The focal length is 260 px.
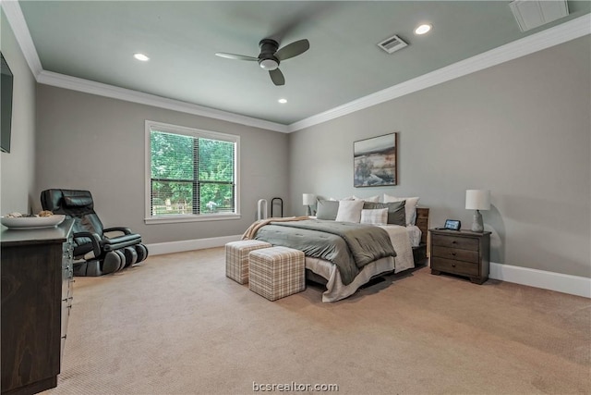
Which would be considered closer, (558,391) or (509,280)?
(558,391)

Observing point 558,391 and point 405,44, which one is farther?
point 405,44

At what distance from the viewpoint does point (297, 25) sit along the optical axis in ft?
9.32

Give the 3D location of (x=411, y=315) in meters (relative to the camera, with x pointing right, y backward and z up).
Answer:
(1.05, -2.38, -1.07)

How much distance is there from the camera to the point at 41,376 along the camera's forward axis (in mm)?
1420

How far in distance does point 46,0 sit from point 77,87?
6.61ft

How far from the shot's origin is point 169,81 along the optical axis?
4.24 meters

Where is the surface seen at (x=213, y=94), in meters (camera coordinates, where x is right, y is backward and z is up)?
(-1.48, -4.76, 1.86)

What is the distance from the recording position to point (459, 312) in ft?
8.06

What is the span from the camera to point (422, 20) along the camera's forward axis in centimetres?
278

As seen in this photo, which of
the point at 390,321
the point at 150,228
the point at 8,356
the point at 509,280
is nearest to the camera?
the point at 8,356

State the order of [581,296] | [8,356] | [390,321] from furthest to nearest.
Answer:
[581,296] → [390,321] → [8,356]

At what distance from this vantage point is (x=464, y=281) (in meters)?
3.35

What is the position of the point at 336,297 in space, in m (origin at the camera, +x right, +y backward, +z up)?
(0.42, -2.71, -1.03)

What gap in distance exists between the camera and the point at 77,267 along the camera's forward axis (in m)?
3.55

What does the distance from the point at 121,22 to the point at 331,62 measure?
250cm

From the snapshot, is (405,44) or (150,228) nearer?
(405,44)

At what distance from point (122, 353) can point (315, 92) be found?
442 centimetres

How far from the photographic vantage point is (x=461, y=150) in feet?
12.5

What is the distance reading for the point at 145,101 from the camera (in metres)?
4.82

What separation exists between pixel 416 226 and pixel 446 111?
5.86ft

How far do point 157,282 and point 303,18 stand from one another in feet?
11.6

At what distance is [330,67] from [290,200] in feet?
12.4
